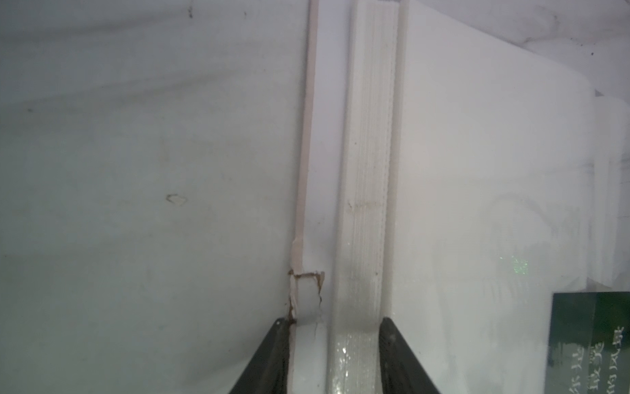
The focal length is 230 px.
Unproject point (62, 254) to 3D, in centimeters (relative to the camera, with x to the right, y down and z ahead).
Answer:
(-7.9, 1.7, 7.7)

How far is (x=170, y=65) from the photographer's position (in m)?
0.085

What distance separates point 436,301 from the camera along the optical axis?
0.368 ft

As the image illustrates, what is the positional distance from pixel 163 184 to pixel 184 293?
38mm

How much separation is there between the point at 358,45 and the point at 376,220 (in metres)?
0.075

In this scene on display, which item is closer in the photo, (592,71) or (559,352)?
(559,352)

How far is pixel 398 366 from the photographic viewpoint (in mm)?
67

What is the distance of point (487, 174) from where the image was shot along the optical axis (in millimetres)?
119

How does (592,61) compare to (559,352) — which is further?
(592,61)

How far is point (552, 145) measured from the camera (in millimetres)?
135

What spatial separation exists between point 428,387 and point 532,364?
5.06 inches

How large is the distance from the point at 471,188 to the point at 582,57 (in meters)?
0.167

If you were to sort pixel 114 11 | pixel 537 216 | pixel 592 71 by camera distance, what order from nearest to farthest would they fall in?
pixel 114 11, pixel 537 216, pixel 592 71

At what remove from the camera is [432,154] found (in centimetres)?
11.1

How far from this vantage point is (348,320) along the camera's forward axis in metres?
0.103

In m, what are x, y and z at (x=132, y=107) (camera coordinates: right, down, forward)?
(-0.062, -0.028, 0.082)

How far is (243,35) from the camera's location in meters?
0.092

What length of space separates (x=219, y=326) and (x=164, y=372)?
0.072ft

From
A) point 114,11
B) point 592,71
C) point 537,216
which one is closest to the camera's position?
point 114,11

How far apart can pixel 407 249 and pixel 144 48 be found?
0.129 metres

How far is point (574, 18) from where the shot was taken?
16.5 centimetres

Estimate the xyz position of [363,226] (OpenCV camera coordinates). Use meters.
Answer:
(0.023, 0.013, 0.105)

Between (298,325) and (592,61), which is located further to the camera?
(592,61)
